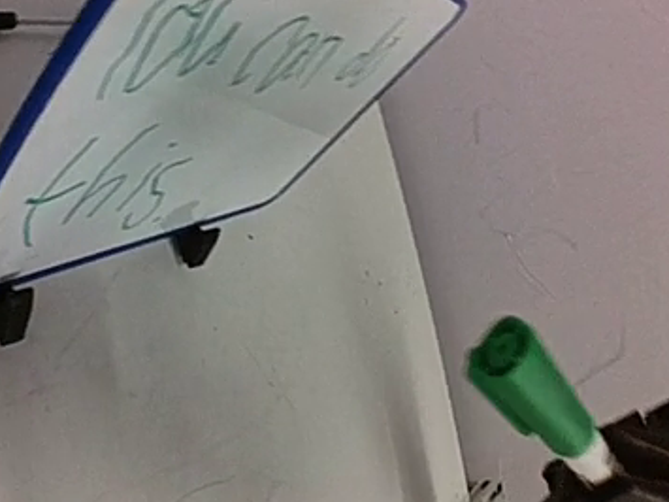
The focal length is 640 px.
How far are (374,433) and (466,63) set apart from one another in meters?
0.488

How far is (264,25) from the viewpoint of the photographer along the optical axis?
0.221 metres

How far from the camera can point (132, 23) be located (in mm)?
168

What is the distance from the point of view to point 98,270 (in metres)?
0.345

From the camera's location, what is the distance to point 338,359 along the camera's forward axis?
55.7 cm

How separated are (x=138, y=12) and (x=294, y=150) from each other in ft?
0.765

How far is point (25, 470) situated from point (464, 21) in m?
0.750

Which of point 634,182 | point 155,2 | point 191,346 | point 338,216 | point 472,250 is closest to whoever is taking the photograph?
point 155,2

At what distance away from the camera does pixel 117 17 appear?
160 mm

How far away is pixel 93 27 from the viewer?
157 mm

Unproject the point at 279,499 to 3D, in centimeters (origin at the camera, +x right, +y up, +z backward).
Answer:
(-3.7, -17.7, -43.3)

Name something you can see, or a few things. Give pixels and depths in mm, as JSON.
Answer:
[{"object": "green cap", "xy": [532, 385], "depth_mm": 101}]

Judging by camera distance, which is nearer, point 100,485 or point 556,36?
point 100,485

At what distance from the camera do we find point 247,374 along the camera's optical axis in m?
0.441

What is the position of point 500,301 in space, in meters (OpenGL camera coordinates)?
(0.205, -0.061, -0.774)

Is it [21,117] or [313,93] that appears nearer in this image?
[21,117]

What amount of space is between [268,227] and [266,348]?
3.99 inches

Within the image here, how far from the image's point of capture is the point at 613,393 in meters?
0.713
